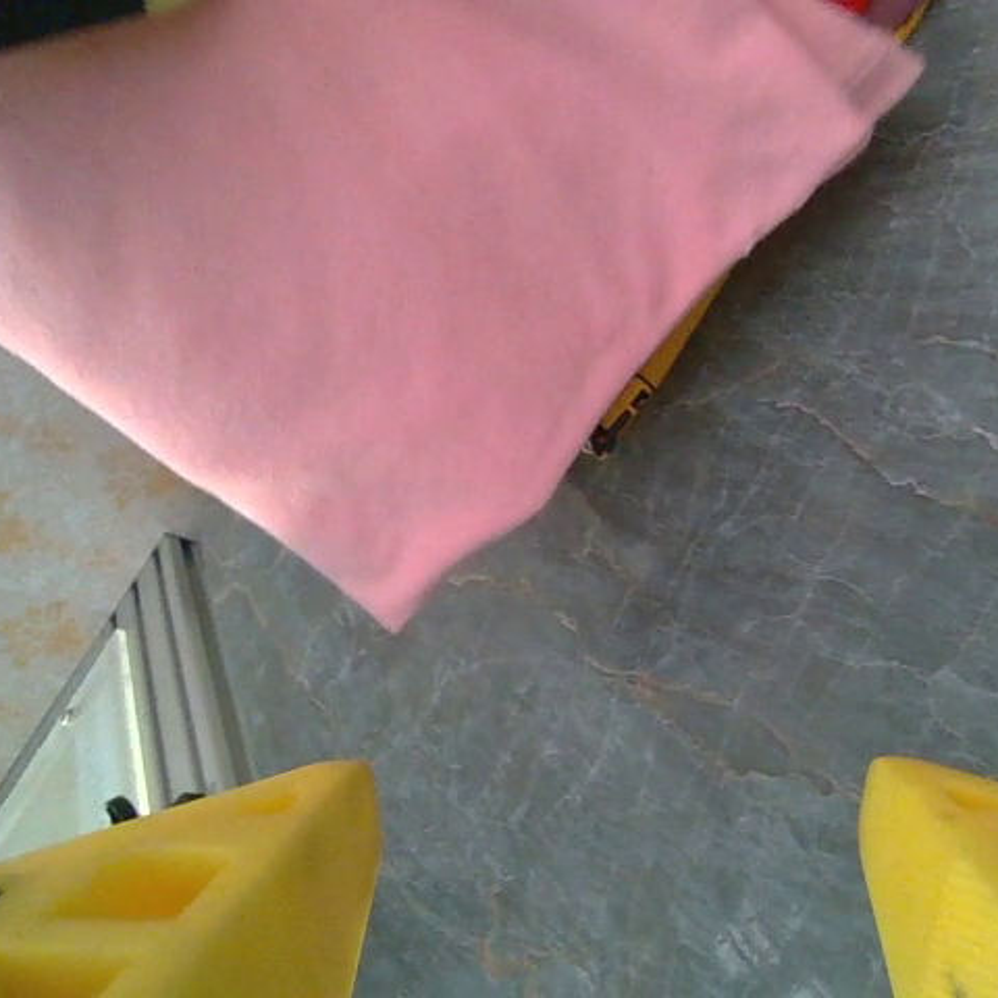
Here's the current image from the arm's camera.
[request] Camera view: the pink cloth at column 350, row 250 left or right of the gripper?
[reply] Left, that's it.
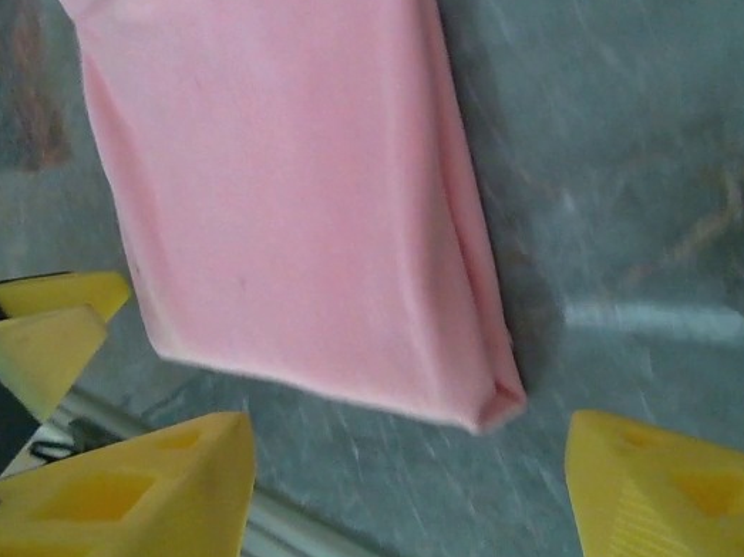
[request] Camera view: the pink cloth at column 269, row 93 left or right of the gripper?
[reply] Left, that's it.
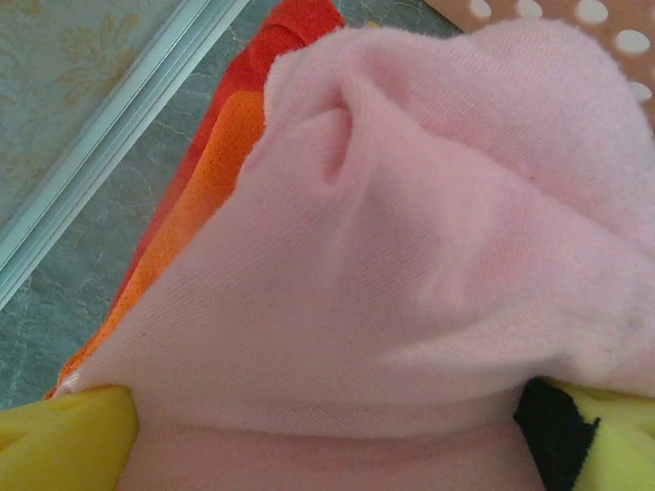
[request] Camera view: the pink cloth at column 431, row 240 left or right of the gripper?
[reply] Right, that's it.
